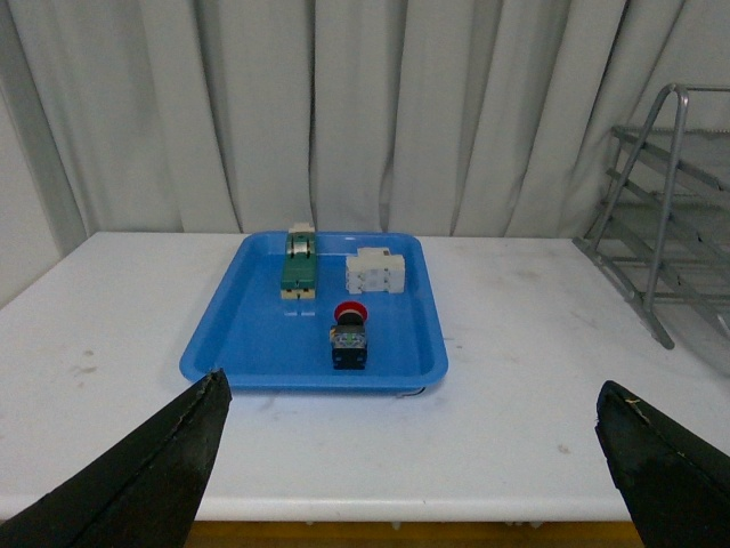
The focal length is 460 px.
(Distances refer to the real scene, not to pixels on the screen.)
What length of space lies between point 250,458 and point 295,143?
452 mm

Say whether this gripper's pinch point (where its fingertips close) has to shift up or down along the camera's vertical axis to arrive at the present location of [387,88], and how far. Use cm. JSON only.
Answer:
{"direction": "up", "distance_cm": 28.4}

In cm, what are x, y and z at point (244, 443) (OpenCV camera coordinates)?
(-10.8, 14.6, 40.7)

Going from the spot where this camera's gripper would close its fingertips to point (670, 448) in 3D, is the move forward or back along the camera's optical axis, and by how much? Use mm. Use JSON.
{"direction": "back", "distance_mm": 24}

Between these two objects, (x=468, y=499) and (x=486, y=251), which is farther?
(x=486, y=251)

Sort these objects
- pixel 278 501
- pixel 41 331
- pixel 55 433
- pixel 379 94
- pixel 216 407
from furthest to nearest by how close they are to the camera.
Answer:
pixel 379 94 → pixel 41 331 → pixel 55 433 → pixel 278 501 → pixel 216 407

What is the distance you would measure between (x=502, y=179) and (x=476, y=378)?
35.5 centimetres

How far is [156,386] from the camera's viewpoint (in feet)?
1.53

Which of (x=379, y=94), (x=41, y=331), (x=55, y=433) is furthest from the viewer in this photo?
(x=379, y=94)

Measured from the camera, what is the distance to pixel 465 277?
0.65 metres

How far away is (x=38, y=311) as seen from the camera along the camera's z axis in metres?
0.58

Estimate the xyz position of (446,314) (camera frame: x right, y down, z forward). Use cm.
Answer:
(10.4, 4.3, 58.1)

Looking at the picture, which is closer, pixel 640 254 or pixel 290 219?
pixel 640 254

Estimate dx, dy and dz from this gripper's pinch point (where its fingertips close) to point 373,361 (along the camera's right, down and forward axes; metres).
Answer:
(0.001, 0.066, 0.394)

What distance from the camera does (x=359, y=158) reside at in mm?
676

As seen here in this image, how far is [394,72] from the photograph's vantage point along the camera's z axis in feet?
2.02

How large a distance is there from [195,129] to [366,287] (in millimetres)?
339

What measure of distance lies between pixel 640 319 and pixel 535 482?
0.30 meters

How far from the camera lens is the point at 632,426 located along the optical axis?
8.6 centimetres

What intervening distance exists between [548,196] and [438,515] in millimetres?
523

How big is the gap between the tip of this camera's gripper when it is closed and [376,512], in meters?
0.30

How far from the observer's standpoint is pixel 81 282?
25.15 inches

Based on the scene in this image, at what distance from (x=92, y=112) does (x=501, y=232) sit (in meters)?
0.65

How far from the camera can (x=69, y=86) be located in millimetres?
635

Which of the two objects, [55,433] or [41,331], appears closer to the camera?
[55,433]

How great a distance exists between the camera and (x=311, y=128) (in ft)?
2.17

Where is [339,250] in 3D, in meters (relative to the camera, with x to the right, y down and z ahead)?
(-0.039, -0.046, 0.699)
